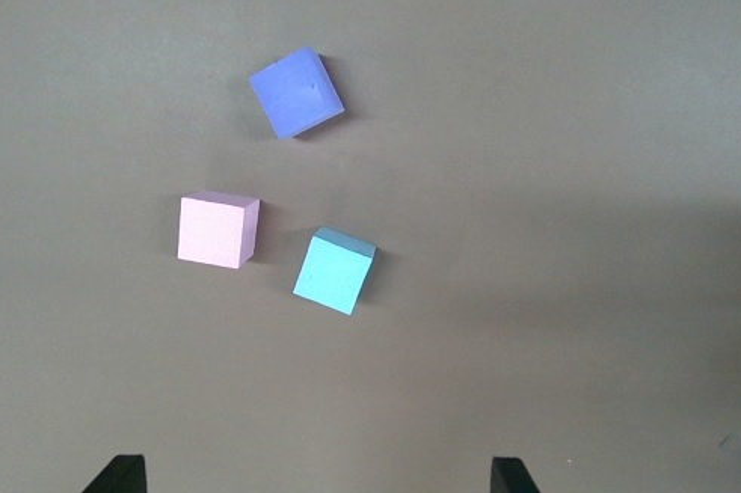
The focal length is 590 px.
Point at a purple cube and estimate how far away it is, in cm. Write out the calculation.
Location: (298, 97)
Edge pixels: (280, 61), (312, 125)
Size in the image = sqrt((312 - 280)^2 + (125 - 61)^2) = 72 px
Physical size: about 6.2 cm
Distance from the camera = focal length * physical size / size in the image = 590 * 6.2 / 72 = 50.8 cm
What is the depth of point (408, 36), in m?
0.55
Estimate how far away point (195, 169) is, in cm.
60.1
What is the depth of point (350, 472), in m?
0.67
